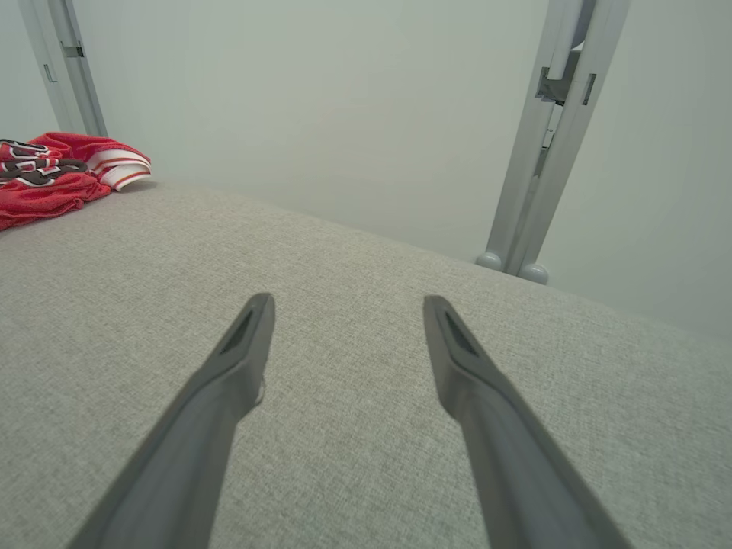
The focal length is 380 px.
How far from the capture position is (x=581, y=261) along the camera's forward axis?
558mm

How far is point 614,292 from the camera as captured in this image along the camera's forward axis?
55.7 cm

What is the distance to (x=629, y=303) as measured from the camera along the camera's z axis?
21.84 inches

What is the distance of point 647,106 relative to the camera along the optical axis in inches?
17.48

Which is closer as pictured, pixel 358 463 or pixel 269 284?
pixel 358 463

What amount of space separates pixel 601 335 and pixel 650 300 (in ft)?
1.205

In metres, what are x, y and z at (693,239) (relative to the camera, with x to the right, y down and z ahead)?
(0.405, -0.043, 0.484)

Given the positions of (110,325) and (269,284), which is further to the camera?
(269,284)

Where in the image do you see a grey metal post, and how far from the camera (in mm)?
[67,69], 784 mm

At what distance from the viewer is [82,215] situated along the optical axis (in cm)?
35.6

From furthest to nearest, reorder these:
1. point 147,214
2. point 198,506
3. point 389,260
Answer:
1. point 147,214
2. point 389,260
3. point 198,506

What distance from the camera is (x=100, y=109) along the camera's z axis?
0.884 meters

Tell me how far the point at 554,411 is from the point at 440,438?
63 mm

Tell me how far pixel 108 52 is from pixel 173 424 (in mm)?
1043

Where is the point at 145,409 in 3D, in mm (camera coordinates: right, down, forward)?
(-109, 67, 175)

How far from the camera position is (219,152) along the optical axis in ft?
2.530

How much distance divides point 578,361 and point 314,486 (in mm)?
169

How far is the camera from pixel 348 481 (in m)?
0.155
